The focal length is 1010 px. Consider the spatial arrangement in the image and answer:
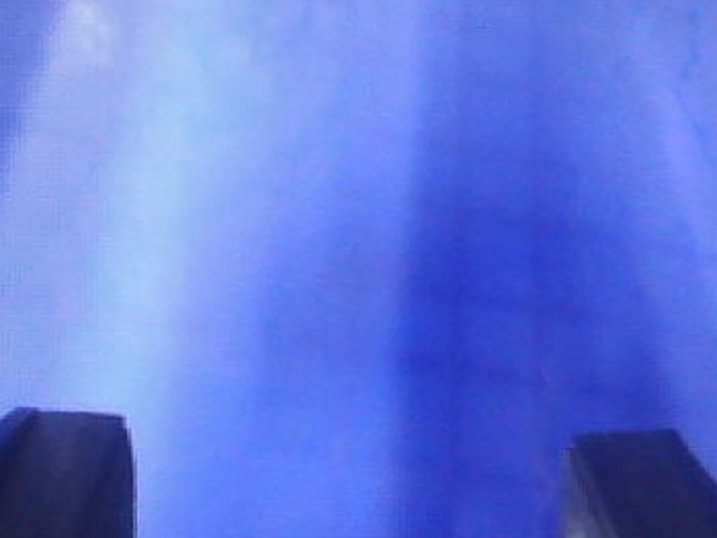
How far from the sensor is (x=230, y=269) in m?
0.323

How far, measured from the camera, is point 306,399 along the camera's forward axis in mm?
308

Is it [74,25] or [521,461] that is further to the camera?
[74,25]

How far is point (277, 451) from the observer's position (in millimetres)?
299

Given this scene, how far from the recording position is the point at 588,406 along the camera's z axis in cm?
33.0

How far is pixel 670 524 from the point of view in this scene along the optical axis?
0.094m

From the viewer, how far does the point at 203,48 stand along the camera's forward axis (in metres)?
0.362

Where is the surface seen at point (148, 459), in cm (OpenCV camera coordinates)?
(-6.0, 5.4, 28.8)

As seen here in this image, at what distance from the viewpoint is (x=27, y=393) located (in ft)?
0.949

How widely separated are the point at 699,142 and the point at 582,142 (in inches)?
1.91

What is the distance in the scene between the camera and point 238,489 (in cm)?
29.1

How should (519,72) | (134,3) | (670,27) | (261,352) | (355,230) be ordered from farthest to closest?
(670,27) → (519,72) → (134,3) → (355,230) → (261,352)

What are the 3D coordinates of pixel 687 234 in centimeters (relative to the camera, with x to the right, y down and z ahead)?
(11.9, -1.3, 37.1)

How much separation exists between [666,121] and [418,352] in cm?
14.9

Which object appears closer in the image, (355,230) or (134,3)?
(355,230)

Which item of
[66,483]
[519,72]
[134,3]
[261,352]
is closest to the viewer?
[66,483]

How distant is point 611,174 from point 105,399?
201 mm

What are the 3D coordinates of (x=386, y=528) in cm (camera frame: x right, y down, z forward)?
(0.8, 7.6, 29.5)

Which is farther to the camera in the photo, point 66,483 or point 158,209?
point 158,209

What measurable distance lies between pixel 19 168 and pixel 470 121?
0.160 meters

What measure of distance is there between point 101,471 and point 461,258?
253 millimetres

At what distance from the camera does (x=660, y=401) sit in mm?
336
